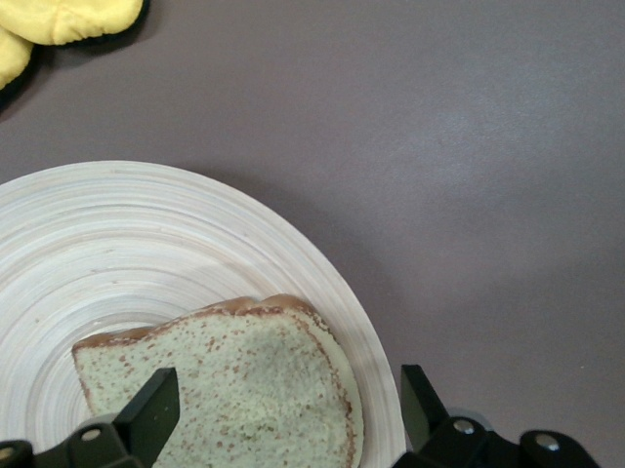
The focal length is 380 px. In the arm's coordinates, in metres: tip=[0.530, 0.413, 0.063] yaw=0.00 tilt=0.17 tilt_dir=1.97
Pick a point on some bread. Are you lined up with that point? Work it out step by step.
Bread: pixel (270, 399)
Spot straight below the gripper: (294, 360)
Error right in the image: about -0.013 m
Error up in the image: about -0.020 m
Image right, in the arm's axes = (cos(yaw), sin(yaw)) = (cos(0.00), sin(0.00)) = (1.000, 0.000)
Image up, in the arm's axes = (-sin(yaw), cos(yaw)) = (0.000, 1.000)
Move = error right * image right + error up * image up = -0.013 * (1.000, 0.000) + (-0.020) * (0.000, 1.000) = (-0.013, -0.020) m
Target = tip + move = (0.530, 0.413) + (-0.013, -0.020) = (0.517, 0.393) m
Distance to move = sqrt((-0.013)^2 + (-0.020)^2) = 0.024 m
Lined up (within 0.02 m)? 0.024 >= 0.02, so no
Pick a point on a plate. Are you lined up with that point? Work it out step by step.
Plate: pixel (113, 244)
Spot straight below the gripper: (294, 360)
Error right in the image: about -0.101 m
Error up in the image: about 0.059 m
Image right, in the arm's axes = (cos(yaw), sin(yaw)) = (cos(0.00), sin(0.00)) = (1.000, 0.000)
Image up, in the arm's axes = (-sin(yaw), cos(yaw)) = (0.000, 1.000)
Move = error right * image right + error up * image up = -0.101 * (1.000, 0.000) + 0.059 * (0.000, 1.000) = (-0.101, 0.059) m
Target = tip + move = (0.530, 0.413) + (-0.101, 0.059) = (0.429, 0.472) m
Distance to move = sqrt((-0.101)^2 + 0.059^2) = 0.117 m
Lined up (within 0.02 m)? 0.117 >= 0.02, so no
